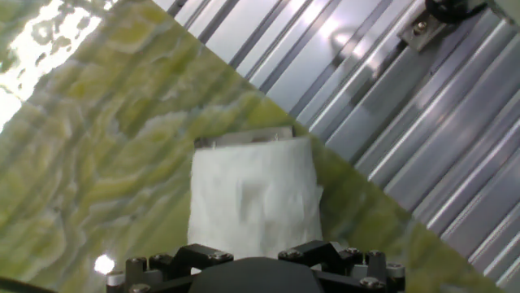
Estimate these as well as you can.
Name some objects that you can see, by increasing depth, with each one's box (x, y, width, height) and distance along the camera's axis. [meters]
- white cloth: [188, 138, 135, 121]; 0.259 m
- metal plate: [175, 0, 345, 292]; 0.372 m

